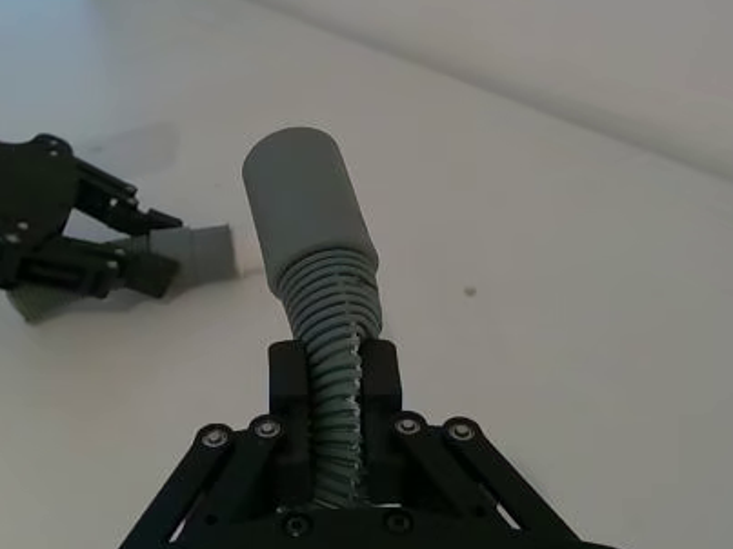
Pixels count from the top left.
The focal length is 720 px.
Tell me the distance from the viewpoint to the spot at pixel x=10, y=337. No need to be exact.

Close to 32 cm.

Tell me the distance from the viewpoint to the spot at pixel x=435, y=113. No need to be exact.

Close to 44 cm.

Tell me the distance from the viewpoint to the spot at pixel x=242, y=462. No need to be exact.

Close to 14 cm.

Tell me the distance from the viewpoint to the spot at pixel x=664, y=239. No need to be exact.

Close to 34 cm.

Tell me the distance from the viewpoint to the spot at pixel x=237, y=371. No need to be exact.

Close to 29 cm.

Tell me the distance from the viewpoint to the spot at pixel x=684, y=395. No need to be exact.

Close to 27 cm.

